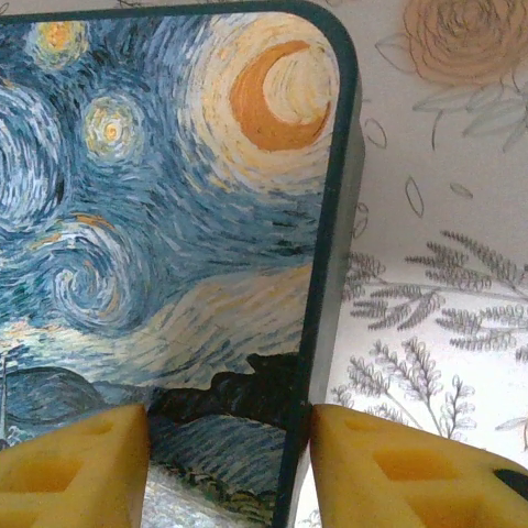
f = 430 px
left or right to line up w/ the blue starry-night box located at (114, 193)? left
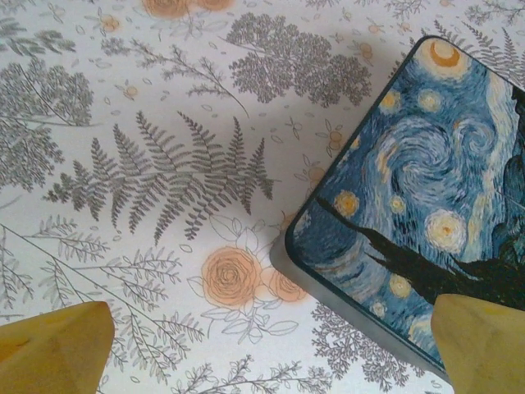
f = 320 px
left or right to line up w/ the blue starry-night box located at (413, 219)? right
